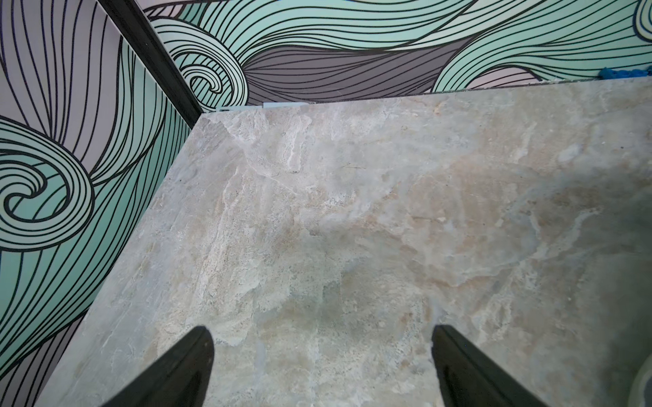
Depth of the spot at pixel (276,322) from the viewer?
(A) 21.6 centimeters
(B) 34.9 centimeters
A
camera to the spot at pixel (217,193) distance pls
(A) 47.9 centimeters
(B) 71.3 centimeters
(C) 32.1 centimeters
C
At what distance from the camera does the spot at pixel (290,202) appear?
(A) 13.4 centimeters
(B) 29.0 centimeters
B
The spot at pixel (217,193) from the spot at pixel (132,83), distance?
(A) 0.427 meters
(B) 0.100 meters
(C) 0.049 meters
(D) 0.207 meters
D
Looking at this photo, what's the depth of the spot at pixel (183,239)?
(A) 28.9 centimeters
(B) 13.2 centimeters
A
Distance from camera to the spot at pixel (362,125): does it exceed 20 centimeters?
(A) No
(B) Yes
B
